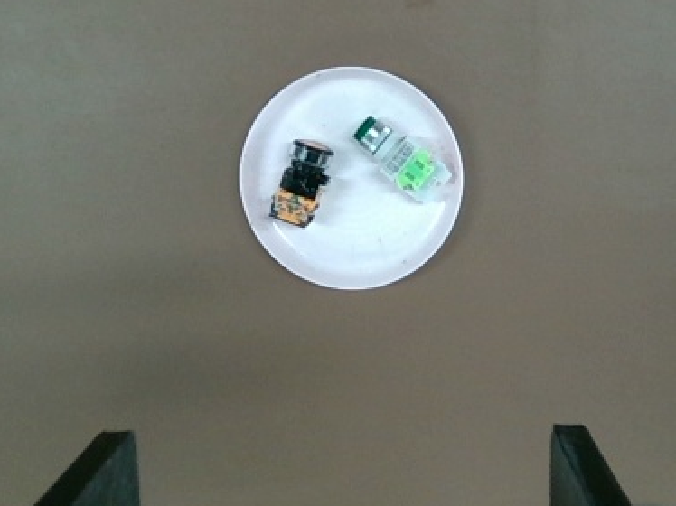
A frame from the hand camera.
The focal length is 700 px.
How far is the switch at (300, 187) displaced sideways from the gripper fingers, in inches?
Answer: 2.5in to the left
